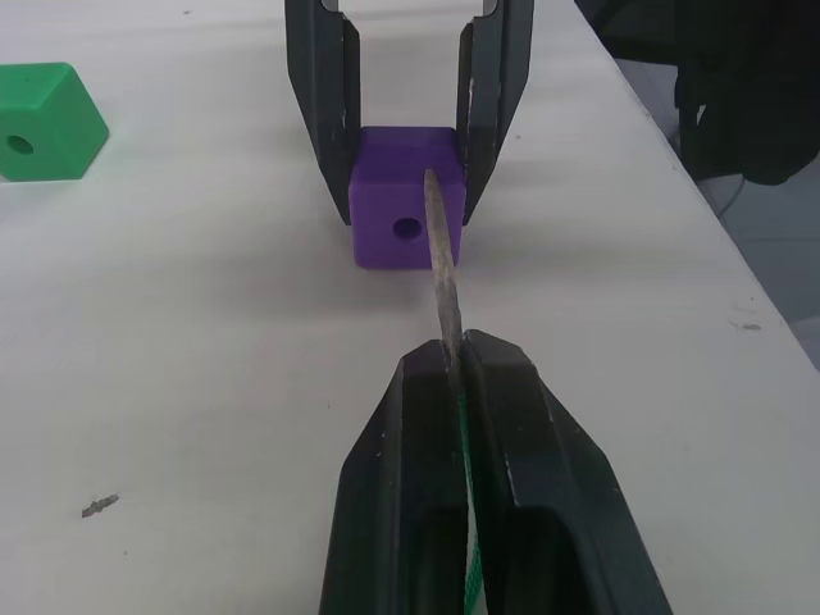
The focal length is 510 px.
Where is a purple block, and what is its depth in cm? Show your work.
Position in the image: (397, 154)
Endpoints: (407, 127), (407, 268)
Size in the image = 268 - 127 = 141 px
Actual size: about 3.8 cm
Depth = focal length * actual size / size in the image = 510 * 3.8 / 141 = 13.7 cm
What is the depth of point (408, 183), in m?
0.123
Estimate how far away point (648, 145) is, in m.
0.178
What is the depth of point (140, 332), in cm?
13.3
